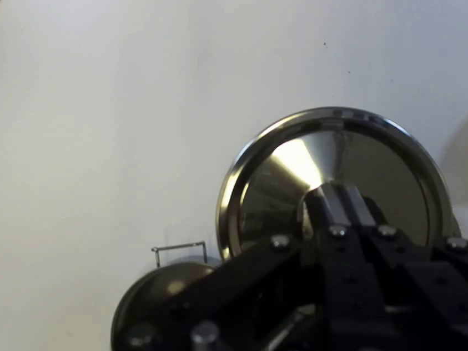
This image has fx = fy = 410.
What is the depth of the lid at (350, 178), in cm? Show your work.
Actual size ~ 9.8 cm
Endpoints: (220, 187), (439, 172)
Size in the image = sqrt((439 - 220)**2 + (187 - 172)**2) = 220 px
Distance = focal length * actual size / size in the image = 410 * 9.8 / 220 = 18.3 cm
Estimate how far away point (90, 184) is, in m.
0.286
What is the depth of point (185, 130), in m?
0.281
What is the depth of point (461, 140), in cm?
27.5
